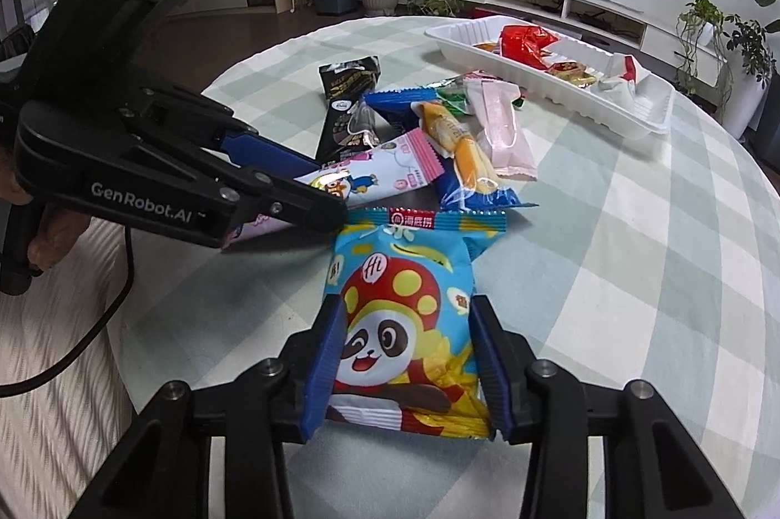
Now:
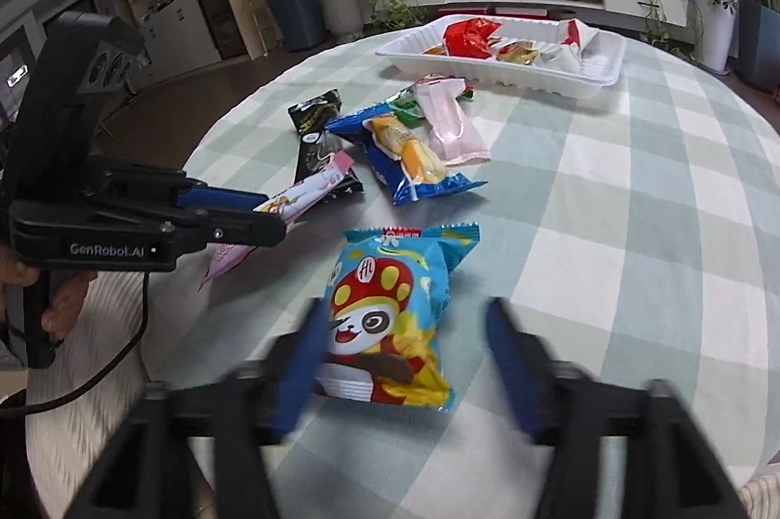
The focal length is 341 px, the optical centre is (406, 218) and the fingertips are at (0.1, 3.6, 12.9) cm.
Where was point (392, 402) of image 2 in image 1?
[426, 432]
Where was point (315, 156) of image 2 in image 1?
[344, 127]
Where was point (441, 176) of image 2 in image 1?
[493, 187]
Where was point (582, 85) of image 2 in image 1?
[633, 125]
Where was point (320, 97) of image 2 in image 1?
[357, 62]
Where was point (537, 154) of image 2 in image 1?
[584, 187]
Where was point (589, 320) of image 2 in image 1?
[618, 378]
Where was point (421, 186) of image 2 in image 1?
[471, 193]
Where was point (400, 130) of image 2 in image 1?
[455, 124]
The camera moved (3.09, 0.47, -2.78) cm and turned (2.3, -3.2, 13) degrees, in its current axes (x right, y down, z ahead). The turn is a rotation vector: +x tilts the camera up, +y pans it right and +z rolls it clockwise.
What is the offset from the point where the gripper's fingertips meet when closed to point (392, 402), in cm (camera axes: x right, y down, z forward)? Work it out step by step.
In image 1: (426, 432)
Lens distortion: too large to triangulate
Depth by eye ~ 11.0 cm
Right of the camera ~ -0.5 cm
Down from the camera ~ 6.6 cm
Offset = (right, down, depth) - fingertips = (-0.5, 6.6, 11.0) - (0.1, 3.6, 12.9) = (-0.6, 3.0, -1.9) cm
Is that point where the fingertips would close? no
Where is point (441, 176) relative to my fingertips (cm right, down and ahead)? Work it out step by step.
In image 1: (493, 187)
Lens distortion: small
Corrected for the turn = (493, 187) rotated by (-2.3, 3.2, -13) degrees = (505, 179)
Parallax in x = 505 - 441 = 64 px
Pixels from centre = 505 - 406 = 99 px
Depth = (focal length * move right - pixels from centre * move ahead) / parallax = (341 * 3.09 - 99 * (-2.78)) / 64 = (1053.69 - (-275.22)) / 64 = 1328.91 / 64 = 20.8 cm
Right of the camera = (x - centre x) * depth / focal length = (441 - 406) * 20.8 / 341 = 2.1 cm
Down from the camera = (y - centre y) * depth / focal length = (176 - 218) * 20.8 / 341 = -2.6 cm
Offset = (right, down, depth) - fingertips = (2.1, -2.6, 20.8) - (0.1, 3.6, 12.9) = (2.0, -6.2, 7.9) cm
Is that point where the fingertips would close? no
